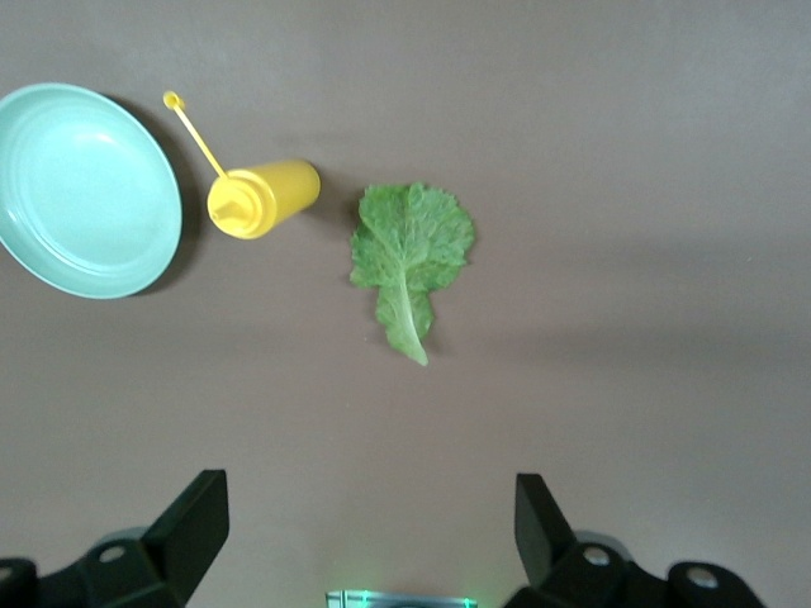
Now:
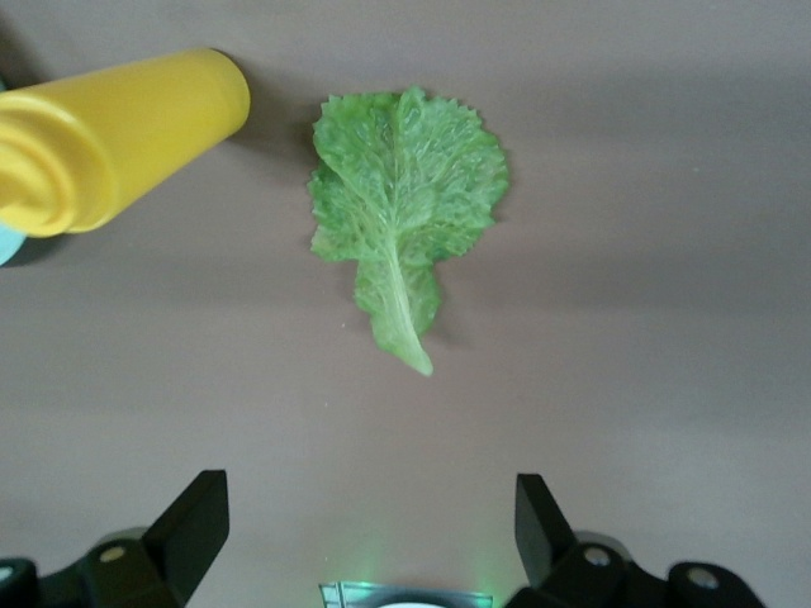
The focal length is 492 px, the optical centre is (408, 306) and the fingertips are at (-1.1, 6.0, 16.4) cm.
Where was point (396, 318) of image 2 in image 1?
[404, 323]
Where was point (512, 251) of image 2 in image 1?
[479, 284]
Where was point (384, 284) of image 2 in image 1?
[396, 302]
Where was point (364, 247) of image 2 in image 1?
[384, 277]
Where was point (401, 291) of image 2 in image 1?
[407, 305]
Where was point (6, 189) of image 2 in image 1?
[235, 209]
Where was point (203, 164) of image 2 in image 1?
[284, 226]
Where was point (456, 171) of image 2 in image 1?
[442, 230]
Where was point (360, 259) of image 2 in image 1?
[382, 284]
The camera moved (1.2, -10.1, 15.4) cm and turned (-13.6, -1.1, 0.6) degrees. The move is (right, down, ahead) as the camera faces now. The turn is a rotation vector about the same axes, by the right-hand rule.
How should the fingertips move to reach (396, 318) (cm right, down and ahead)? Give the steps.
Match in image 1: (404, 323)
Lens distortion: small
Corrected for the turn = (404, 323) rotated by (13.6, 1.1, -0.6) degrees = (413, 205)
Shift in y = 205 - 318 = -113 px
Pixels from centre = 205 - 306 = -101 px
Depth = (focal length * move down - pixels from centre * move ahead) / shift = (492 * (-10.1) - (-101) * 15.4) / (-113) = (-4969.2 - (-1555.4)) / (-113) = -3413.8 / (-113) = 30.2 cm
Right of the camera = (x - centre x) * depth / focal length = (396 - 408) * 30.2 / 492 = -0.7 cm
Down from the camera = (y - centre y) * depth / focal length = (318 - 306) * 30.2 / 492 = 0.7 cm
Offset = (right, down, depth) - fingertips = (-0.7, 0.7, 30.2) - (-1.1, 6.0, 16.4) = (0.4, -5.3, 13.8) cm
Would closing now pinch that exact spot? no
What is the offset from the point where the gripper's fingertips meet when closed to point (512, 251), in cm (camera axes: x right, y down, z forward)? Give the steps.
Match in image 1: (479, 284)
Lens distortion: small
Corrected for the turn = (479, 284) rotated by (13.6, 1.1, -0.6) degrees = (491, 162)
Shift in y = 162 - 251 = -89 px
Pixels from centre = 162 - 306 = -144 px
Depth = (focal length * move down - pixels from centre * move ahead) / shift = (492 * (-10.1) - (-144) * 15.4) / (-89) = (-4969.2 - (-2217.6)) / (-89) = -2751.6 / (-89) = 30.9 cm
Right of the camera = (x - centre x) * depth / focal length = (512 - 408) * 30.9 / 492 = 6.5 cm
Down from the camera = (y - centre y) * depth / focal length = (251 - 306) * 30.9 / 492 = -3.5 cm
Offset = (right, down, depth) - fingertips = (6.5, -3.5, 30.9) - (-1.1, 6.0, 16.4) = (7.6, -9.5, 14.5) cm
Would closing now pinch that exact spot? no
